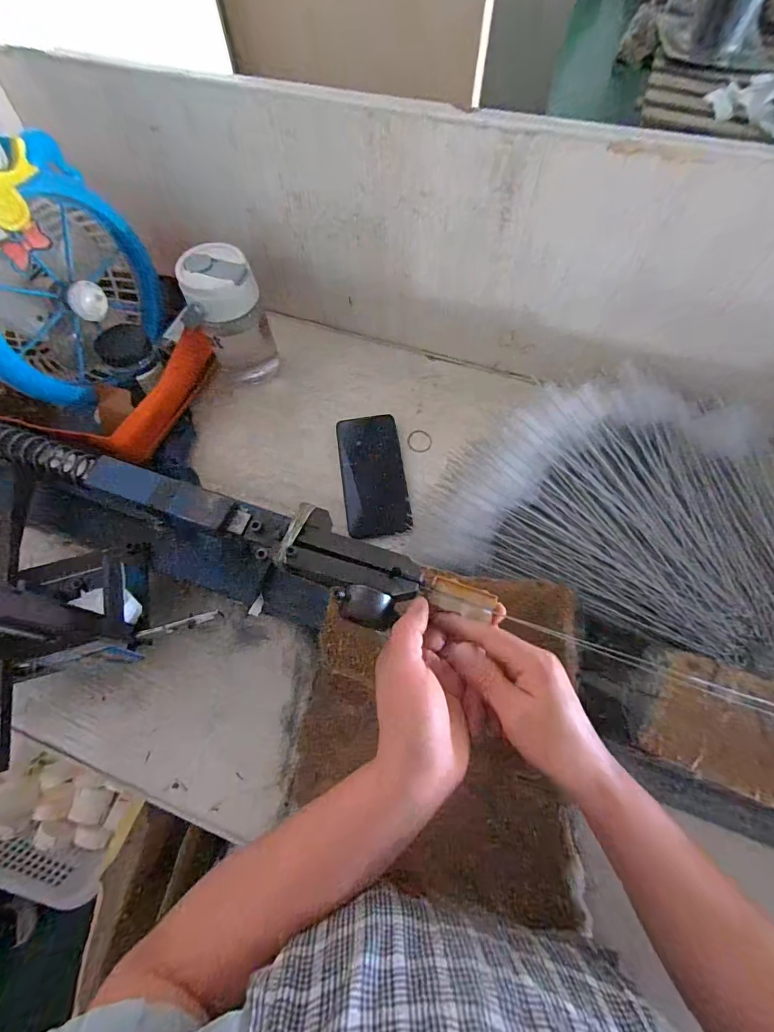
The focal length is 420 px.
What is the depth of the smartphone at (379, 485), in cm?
52.3
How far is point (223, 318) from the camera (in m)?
0.51
